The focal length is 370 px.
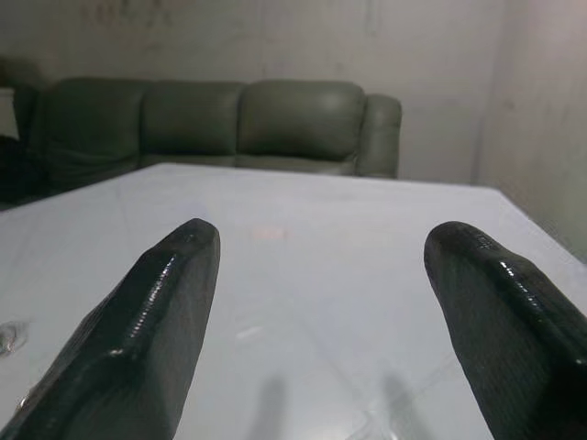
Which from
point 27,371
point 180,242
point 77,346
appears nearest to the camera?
point 77,346

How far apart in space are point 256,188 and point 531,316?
0.76 m

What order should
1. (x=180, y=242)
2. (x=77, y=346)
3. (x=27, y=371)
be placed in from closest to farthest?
(x=77, y=346)
(x=180, y=242)
(x=27, y=371)

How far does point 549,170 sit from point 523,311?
3.657 feet

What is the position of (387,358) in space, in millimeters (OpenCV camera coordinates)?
(67, 102, 262)

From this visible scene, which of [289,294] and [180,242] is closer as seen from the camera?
[180,242]

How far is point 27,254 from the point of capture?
15.74 inches

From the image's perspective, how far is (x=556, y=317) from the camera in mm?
61

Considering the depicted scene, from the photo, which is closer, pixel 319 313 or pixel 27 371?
pixel 27 371

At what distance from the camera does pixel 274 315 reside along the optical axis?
12.24 inches

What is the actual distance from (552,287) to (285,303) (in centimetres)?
27.6

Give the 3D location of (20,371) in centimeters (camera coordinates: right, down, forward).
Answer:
(-17.2, 10.0, 23.8)

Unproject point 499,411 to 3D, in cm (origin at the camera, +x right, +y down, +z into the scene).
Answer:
(3.9, 3.7, 7.0)

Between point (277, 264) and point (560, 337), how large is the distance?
35.5cm

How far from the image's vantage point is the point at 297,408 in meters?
0.22

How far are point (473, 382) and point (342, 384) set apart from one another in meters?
0.17

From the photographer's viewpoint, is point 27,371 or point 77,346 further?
point 27,371

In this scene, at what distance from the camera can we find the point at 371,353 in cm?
26.8

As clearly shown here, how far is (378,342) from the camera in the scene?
280mm

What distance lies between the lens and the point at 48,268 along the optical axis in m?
0.37

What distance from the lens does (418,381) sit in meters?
0.24

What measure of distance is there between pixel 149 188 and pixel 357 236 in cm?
46.0

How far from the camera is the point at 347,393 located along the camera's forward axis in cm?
23.0
